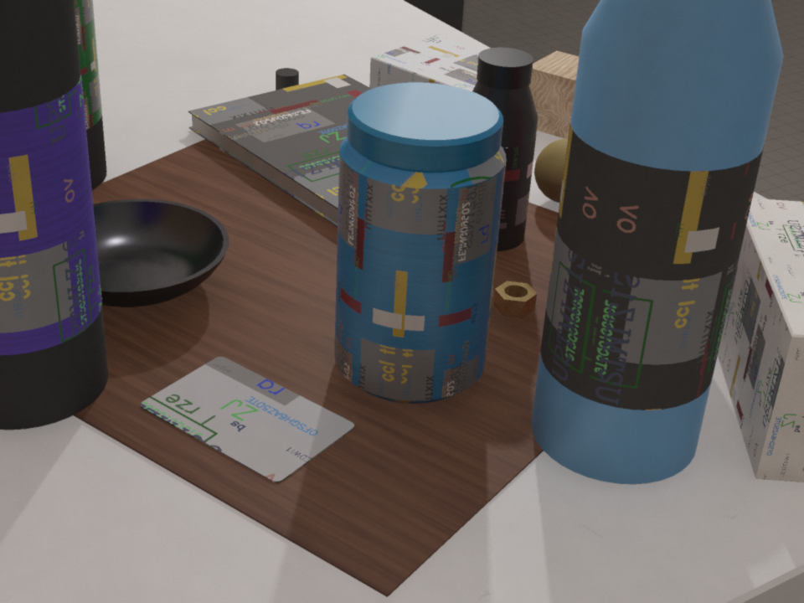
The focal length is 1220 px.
Q: farther from camera: the cap at (286, 78) or the jar at (417, 239)?
A: Depth comparison of the cap at (286, 78) and the jar at (417, 239): the farther is the cap.
Q: What's the z-distance of the nut at (515, 299) from the camera?
A: In this image, the depth of the nut at (515, 299) is roughly 64.0 cm.
Q: I'd like to know the distance between the cap at (286, 78) and the bowl at (154, 249).
A: In the real scene, the cap at (286, 78) and the bowl at (154, 249) are separated by 25.2 cm, point to point.
Q: Please verify whether the lens is less than 50 cm from the bowl at (154, 249).
A: no
Q: How far back from the lens is point (351, 259)?
A: The photo places point (351, 259) at a depth of 54.4 cm.
Q: What distance separates point (760, 210) from the camera?
A: Measured from the camera, point (760, 210) is 59.7 cm away.
